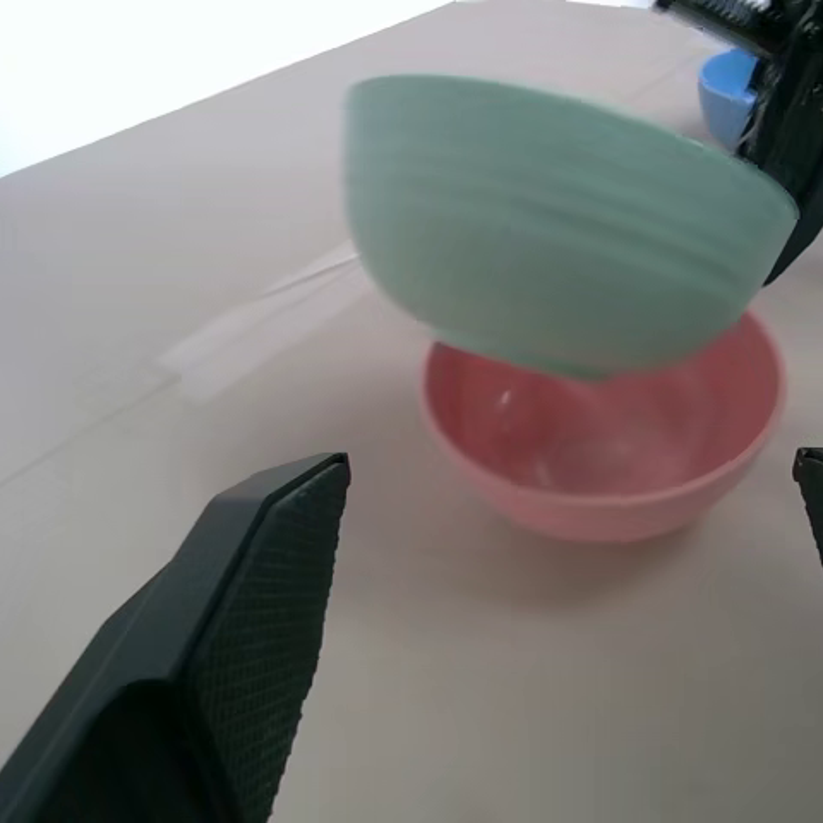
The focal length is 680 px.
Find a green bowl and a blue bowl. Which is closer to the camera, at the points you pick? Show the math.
Green bowl: at (566, 239), depth: about 15.6 cm
Blue bowl: at (726, 98), depth: about 41.5 cm
Compare the depths: 15.6 < 41.5
Closer to the camera: green bowl
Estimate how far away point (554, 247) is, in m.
0.157
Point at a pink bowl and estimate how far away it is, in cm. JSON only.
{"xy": [616, 462], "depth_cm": 27.7}
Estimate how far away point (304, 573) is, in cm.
8.1
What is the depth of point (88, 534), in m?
0.287
